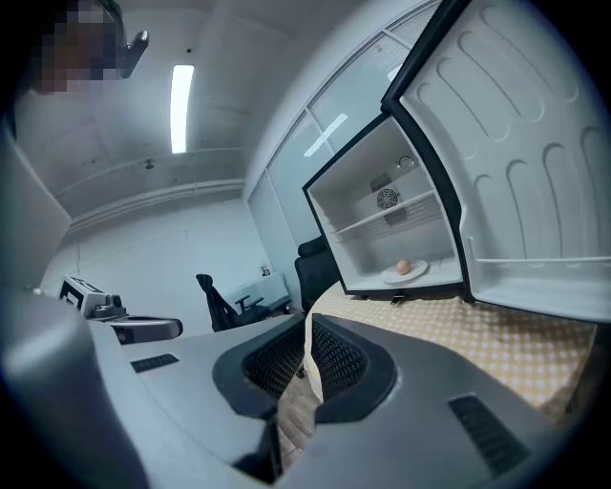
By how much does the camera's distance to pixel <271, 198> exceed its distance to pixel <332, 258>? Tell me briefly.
161 cm.
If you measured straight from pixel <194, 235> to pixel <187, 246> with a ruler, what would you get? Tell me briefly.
Roughly 25 cm in a straight line.
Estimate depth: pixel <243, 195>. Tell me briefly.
I'd estimate 288 cm.
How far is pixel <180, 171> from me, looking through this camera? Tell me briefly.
Roughly 211 cm.
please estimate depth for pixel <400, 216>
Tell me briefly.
Depth: 49 cm.
